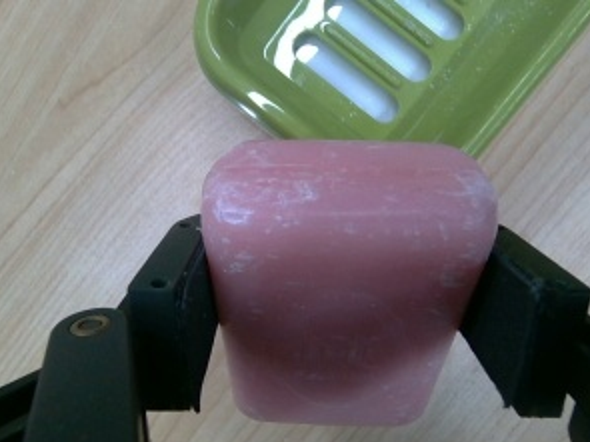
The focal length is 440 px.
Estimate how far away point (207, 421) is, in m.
0.175
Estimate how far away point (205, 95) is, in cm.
15.8
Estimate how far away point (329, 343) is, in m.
0.091
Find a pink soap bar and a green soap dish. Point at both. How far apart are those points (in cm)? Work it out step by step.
Pink soap bar: at (349, 227), depth ~ 7.7 cm
Green soap dish: at (417, 71), depth ~ 14.8 cm
Offset in the image plane ~ 6.5 cm
Depth offset = 14.8 - 7.7 = 7.1 cm
Distance = sqrt(offset in the image plane**2 + depth offset**2) = sqrt(6.5**2 + 7.1**2) = 9.6 cm
